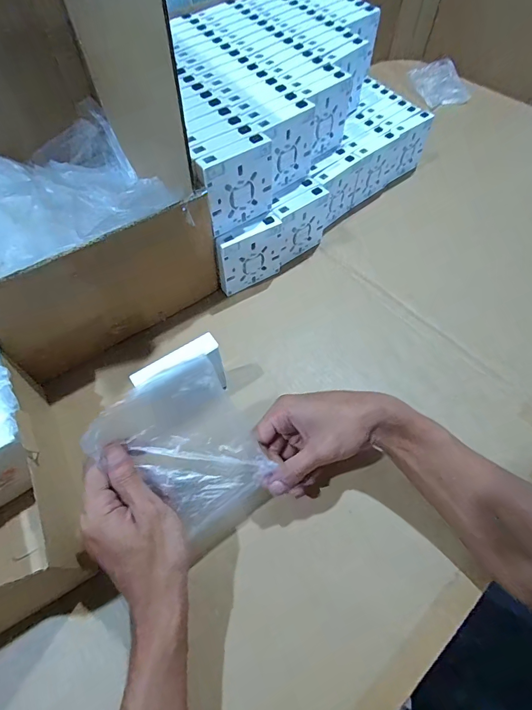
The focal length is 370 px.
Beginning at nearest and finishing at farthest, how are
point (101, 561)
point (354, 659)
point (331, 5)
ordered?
point (101, 561) → point (354, 659) → point (331, 5)

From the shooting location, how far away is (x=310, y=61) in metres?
0.489

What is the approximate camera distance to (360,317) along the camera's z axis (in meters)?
0.485

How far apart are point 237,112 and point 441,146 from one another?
597mm

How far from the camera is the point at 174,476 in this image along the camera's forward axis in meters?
0.311

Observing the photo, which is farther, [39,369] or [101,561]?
[39,369]

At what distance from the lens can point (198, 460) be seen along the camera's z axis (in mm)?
318

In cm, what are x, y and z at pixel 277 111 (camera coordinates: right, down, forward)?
(1.3, -27.9, 42.4)

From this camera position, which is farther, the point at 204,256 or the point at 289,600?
the point at 204,256

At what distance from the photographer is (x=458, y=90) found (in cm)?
75.1

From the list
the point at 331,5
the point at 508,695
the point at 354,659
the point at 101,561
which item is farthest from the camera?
the point at 331,5

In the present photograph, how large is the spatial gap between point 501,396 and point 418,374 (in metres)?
0.093

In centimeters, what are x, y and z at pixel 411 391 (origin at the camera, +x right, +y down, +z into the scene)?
(17.2, 4.3, 43.6)

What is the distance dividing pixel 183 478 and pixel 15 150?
51.2 centimetres

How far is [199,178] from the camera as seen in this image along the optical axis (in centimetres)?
38.2

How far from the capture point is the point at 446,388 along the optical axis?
0.432 m

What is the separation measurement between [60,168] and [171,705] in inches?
23.51

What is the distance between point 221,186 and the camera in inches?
15.53

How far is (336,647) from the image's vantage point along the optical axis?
12.32 inches

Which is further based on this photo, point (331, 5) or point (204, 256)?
point (331, 5)

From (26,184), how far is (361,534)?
551mm

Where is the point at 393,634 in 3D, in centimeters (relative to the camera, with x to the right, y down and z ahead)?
(10.9, 23.8, 31.5)

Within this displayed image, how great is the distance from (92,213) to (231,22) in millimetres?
369
